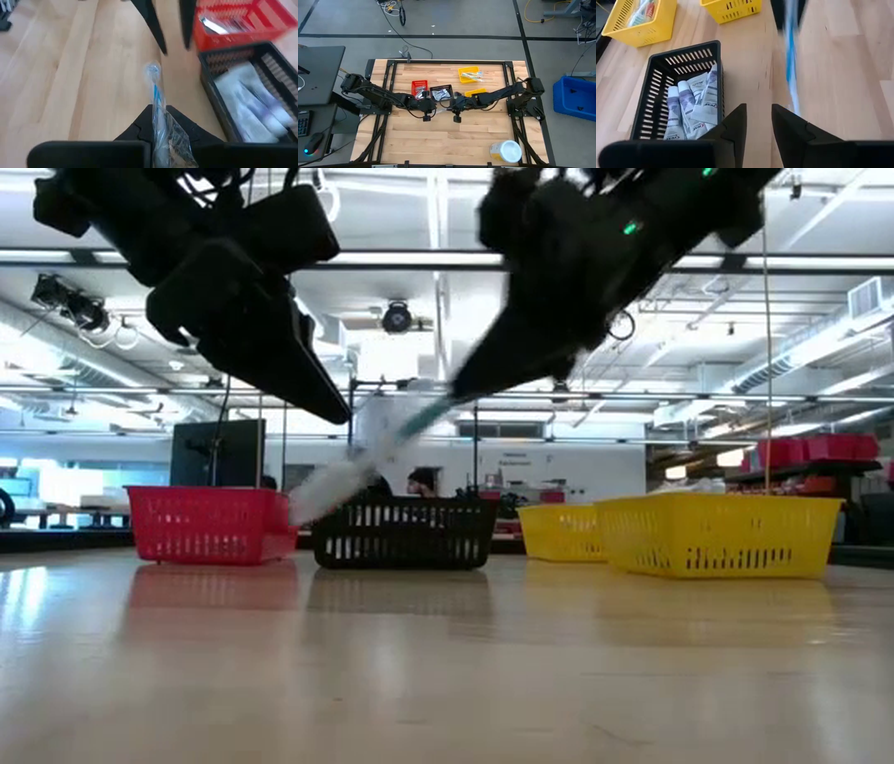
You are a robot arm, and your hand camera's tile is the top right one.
tool tip to the black bin at (x=651, y=93), distance please -> 0.175 metres
